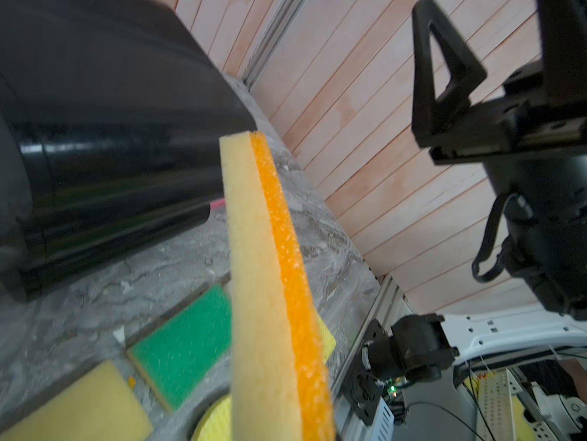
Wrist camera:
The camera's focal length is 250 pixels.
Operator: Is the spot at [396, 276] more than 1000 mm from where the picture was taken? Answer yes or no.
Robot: no
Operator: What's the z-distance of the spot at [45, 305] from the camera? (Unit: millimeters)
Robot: 220 mm
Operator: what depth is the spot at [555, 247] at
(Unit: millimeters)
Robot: 168 mm
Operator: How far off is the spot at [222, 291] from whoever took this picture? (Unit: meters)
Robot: 0.317 m
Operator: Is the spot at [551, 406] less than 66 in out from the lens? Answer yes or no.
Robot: yes
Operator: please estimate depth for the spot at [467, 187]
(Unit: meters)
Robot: 0.586 m
